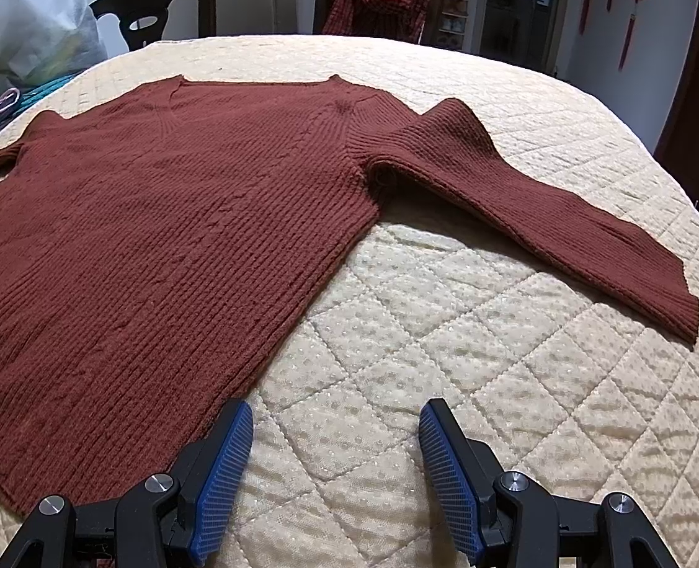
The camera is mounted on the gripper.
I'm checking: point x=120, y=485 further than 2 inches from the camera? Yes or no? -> Yes
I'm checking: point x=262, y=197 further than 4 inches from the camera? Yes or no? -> Yes
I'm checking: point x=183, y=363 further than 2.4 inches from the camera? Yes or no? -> Yes
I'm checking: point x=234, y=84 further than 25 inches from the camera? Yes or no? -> No
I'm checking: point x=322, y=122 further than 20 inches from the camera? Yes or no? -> No
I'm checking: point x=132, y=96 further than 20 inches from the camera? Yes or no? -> No
